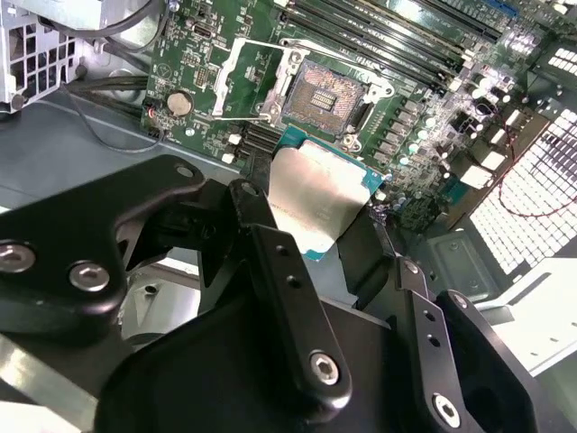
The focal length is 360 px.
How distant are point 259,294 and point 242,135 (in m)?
0.257

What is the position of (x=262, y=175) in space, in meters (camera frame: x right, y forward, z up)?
(-0.009, 0.129, 0.014)

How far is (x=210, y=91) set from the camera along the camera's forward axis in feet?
0.995

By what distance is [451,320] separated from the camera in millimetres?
110

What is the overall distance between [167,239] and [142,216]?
0.71 inches

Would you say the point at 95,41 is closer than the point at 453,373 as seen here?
No

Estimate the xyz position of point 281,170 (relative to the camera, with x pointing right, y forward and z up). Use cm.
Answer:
(-0.2, 14.2, 1.7)

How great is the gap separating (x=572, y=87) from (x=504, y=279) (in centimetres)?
14.5

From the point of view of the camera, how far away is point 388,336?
0.089 m

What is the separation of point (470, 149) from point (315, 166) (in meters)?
0.240

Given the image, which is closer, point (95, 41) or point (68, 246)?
point (68, 246)

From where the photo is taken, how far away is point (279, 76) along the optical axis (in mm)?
285

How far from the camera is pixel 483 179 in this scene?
0.312 meters

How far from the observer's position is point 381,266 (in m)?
0.122

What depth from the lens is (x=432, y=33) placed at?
0.883 feet

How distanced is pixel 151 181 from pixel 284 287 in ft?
0.148

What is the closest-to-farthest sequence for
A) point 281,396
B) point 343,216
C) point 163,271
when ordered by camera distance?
point 281,396 → point 343,216 → point 163,271

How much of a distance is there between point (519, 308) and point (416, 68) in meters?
0.197

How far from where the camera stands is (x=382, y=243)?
0.420 ft

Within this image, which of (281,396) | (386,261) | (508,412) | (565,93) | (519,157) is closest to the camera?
(281,396)

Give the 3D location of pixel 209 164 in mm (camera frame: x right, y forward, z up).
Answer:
(-72, 332, 46)

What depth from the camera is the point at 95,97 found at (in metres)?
0.321

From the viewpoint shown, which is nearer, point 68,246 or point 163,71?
point 68,246
